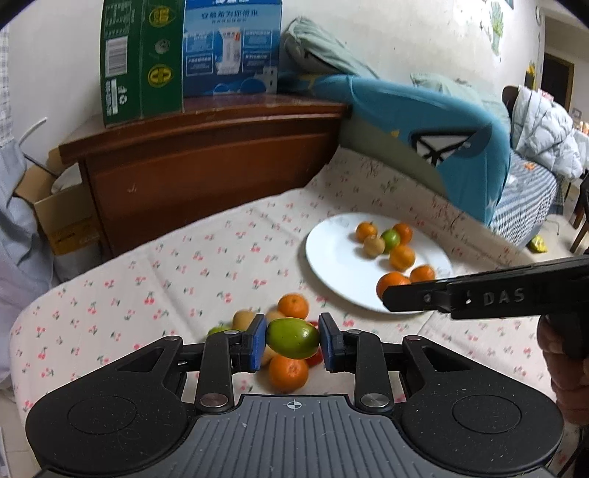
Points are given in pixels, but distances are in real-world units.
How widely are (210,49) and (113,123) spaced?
0.353m

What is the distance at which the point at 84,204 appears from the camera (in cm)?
40.9

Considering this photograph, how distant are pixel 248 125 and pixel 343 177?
196 millimetres

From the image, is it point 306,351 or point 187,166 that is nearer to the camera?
point 306,351

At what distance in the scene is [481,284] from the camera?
0.107 m

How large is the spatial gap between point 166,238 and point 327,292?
0.234 m

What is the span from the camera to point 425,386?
6.0 cm

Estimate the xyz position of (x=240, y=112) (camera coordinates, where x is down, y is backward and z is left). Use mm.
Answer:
(-209, -362, 81)

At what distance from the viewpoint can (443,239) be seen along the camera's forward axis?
0.384m

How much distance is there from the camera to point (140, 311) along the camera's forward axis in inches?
10.37

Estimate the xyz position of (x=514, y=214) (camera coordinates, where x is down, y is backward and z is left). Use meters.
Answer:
(-0.100, -0.536, -0.562)

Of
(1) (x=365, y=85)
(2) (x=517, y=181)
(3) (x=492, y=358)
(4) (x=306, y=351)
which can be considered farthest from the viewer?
(2) (x=517, y=181)

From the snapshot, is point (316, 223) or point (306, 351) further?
point (316, 223)

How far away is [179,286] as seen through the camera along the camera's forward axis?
29.8 centimetres

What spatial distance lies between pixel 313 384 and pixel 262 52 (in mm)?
639

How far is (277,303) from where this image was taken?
11.69 inches

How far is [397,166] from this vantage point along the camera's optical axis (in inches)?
16.86

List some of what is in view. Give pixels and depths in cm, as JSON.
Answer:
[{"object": "blue pillow", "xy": [434, 125], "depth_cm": 34.2}, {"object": "green fruit", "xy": [293, 338], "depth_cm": 13.5}, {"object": "wooden cabinet", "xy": [206, 162], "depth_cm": 39.6}, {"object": "cherry-print cloth", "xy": [184, 265], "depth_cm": 32.6}]
